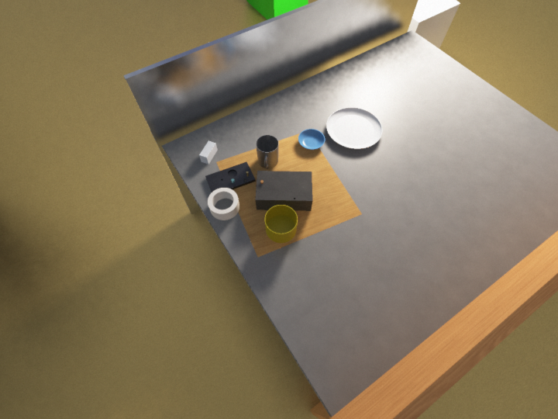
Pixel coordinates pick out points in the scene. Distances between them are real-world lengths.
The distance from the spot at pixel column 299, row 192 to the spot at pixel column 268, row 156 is 19 cm.
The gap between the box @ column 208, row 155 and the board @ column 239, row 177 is 6 cm.
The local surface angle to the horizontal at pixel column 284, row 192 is 0 deg.
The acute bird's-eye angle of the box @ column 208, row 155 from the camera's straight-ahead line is 22 deg.
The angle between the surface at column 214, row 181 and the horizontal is 0 deg.
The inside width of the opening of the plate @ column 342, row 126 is 23 cm.
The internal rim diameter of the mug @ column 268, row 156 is 8 cm.
